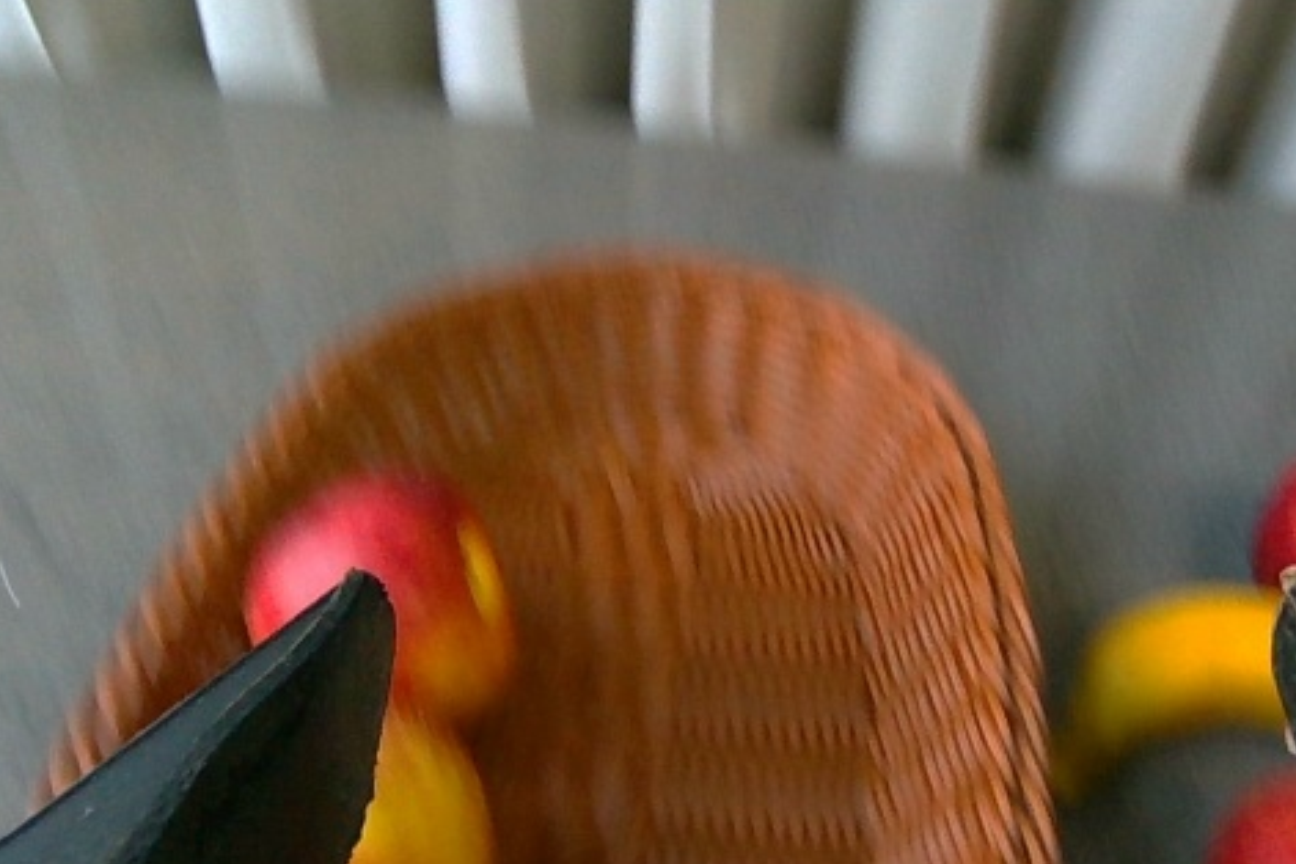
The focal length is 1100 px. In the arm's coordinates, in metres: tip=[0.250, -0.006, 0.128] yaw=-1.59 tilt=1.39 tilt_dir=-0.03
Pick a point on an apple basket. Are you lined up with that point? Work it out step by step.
Apple basket: pixel (763, 752)
Where the gripper would land if lowered straight down: below the picture
Error right in the picture ≈ 0.025 m
Error up in the picture ≈ 0.097 m
Picture right, in the arm's axes = (cos(yaw), sin(yaw)) = (cos(-1.59), sin(-1.59)) = (-0.019, -1.000)
Picture up, in the arm's axes = (-sin(yaw), cos(yaw)) = (1.000, -0.019)
Move = error right × picture right + error up × picture up = 0.025 × (-0.019, -1.000) + 0.097 × (1.000, -0.019) = (0.097, -0.027) m
Target = tip + move = (0.250, -0.006) + (0.097, -0.027) = (0.347, -0.033) m
Length of the move = √(0.097² + (-0.027)²) = 0.101 m
Lined up (within 0.02 m)? 0.101 ≥ 0.02, so no
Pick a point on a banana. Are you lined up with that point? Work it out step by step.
Banana: pixel (1179, 667)
Where the gripper would land if lowered straight down: below the picture
Error right in the picture ≈ 0.142 m
Error up in the picture ≈ 0.121 m
Picture right, in the arm's axes = (cos(yaw), sin(yaw)) = (cos(-1.59), sin(-1.59)) = (-0.019, -1.000)
Picture up, in the arm's axes = (-sin(yaw), cos(yaw)) = (1.000, -0.019)
Move = error right × picture right + error up × picture up = 0.142 × (-0.019, -1.000) + 0.121 × (1.000, -0.019) = (0.118, -0.144) m
Target = tip + move = (0.250, -0.006) + (0.118, -0.144) = (0.368, -0.150) m
Length of the move = √(0.118² + (-0.144)²) = 0.186 m
Lined up (within 0.02 m)? 0.186 ≥ 0.02, so no
